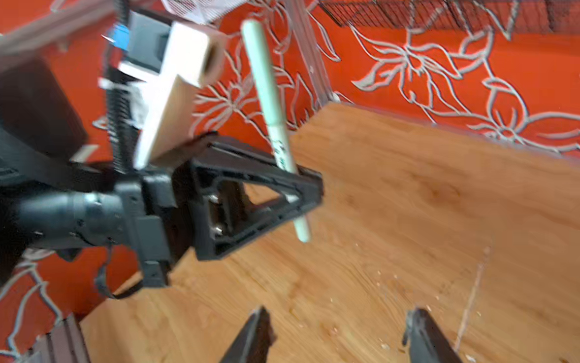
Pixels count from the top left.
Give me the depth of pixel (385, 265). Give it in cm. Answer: about 52.0 centimetres
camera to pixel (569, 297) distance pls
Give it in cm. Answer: about 38.3 centimetres
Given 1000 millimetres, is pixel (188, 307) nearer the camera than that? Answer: yep
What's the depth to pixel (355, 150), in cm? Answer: about 73.8 centimetres
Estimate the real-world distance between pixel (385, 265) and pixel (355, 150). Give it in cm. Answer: about 28.8 centimetres
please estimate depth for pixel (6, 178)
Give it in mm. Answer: about 227 millimetres
